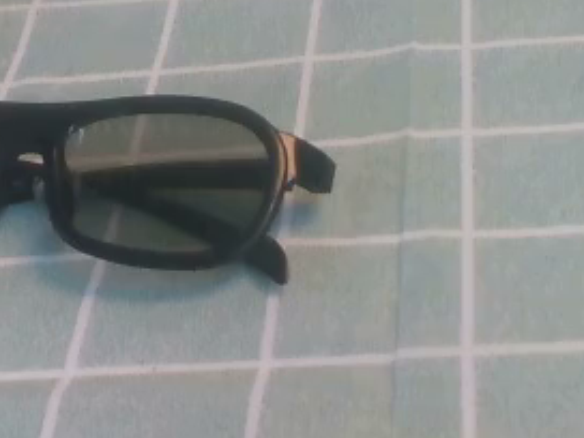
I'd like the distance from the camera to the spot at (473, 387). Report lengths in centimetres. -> 31.4 cm.
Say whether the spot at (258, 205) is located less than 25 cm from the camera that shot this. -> no
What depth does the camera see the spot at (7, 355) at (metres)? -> About 0.350 m from the camera.
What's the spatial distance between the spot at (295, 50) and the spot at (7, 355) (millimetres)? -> They're about 148 mm apart.
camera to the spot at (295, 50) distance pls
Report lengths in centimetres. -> It's about 43.7 cm away.
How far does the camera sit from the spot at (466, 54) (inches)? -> That's 16.5 in.
